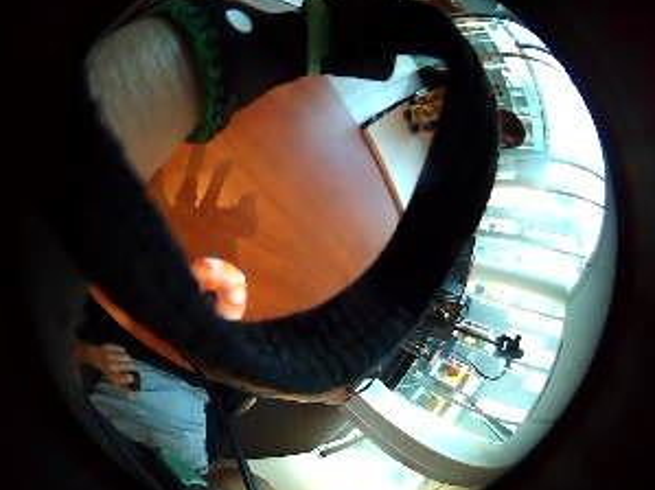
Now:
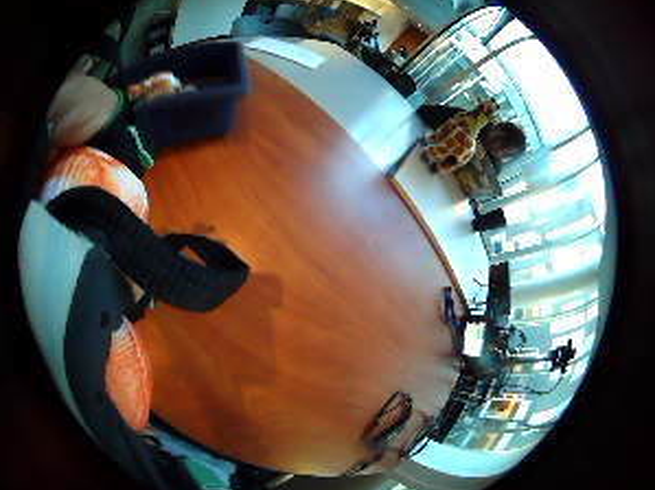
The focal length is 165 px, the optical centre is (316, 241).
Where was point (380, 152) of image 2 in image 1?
[359, 101]
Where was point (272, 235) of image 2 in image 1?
[237, 171]
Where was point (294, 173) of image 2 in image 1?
[263, 116]
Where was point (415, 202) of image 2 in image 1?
[382, 154]
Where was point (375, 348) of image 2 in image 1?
[321, 277]
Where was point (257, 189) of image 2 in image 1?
[226, 130]
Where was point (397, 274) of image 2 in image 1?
[350, 217]
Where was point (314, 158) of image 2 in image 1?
[285, 102]
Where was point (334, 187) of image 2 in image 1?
[300, 130]
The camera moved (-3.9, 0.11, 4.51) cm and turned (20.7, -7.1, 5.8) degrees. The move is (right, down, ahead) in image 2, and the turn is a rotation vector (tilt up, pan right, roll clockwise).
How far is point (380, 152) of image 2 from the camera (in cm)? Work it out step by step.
In image 1: (359, 101)
Lens distortion: too large to triangulate
Depth ≈ 38.6 cm
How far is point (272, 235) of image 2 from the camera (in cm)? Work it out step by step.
In image 1: (237, 171)
Lens distortion: too large to triangulate
Depth ≈ 22.2 cm
